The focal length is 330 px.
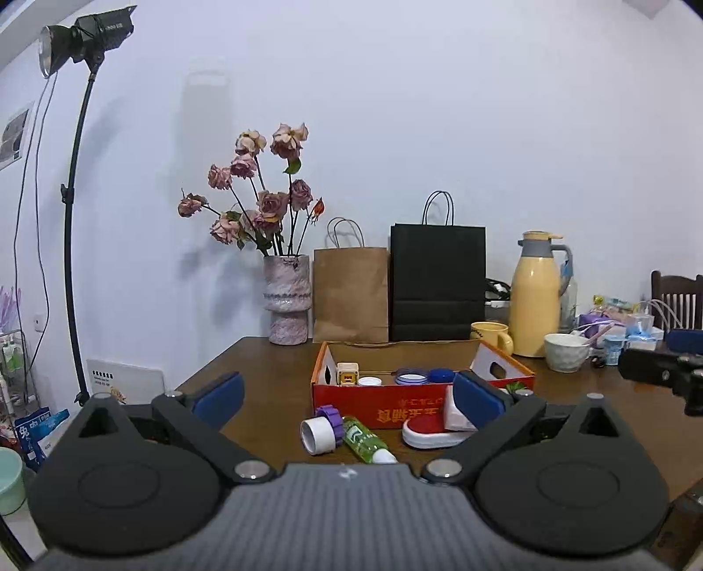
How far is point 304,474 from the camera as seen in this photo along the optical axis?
0.06 meters

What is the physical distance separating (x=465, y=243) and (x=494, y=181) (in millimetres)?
270

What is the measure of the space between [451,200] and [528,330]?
1.443ft

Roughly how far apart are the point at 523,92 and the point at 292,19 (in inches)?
33.75

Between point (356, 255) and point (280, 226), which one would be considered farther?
point (356, 255)

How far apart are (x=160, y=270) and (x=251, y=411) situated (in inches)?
29.00

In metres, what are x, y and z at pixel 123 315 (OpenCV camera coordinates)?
(-0.830, 0.084, 0.997)

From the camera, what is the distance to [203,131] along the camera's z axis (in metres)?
0.92

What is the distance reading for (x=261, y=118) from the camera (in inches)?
35.81

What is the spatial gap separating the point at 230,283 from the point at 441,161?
29.31 inches

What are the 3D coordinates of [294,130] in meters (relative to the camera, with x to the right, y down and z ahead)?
(-0.116, -0.338, 0.618)

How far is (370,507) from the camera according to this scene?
0.05 meters

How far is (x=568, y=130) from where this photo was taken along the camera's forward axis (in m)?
0.87

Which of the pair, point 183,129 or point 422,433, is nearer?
point 422,433

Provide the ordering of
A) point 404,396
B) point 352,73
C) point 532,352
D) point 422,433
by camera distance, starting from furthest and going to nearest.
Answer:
point 352,73, point 532,352, point 404,396, point 422,433

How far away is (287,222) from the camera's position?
901 millimetres

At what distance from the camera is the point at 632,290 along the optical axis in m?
0.91

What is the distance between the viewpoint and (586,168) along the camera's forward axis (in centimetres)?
88.0

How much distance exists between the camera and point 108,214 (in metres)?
0.96

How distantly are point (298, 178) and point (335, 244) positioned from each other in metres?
0.23

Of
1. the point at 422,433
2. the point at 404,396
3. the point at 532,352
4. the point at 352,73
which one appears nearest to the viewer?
the point at 422,433

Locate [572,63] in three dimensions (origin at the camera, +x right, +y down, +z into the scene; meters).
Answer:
(0.882, -0.907, 0.828)

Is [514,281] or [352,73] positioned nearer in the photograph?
[514,281]
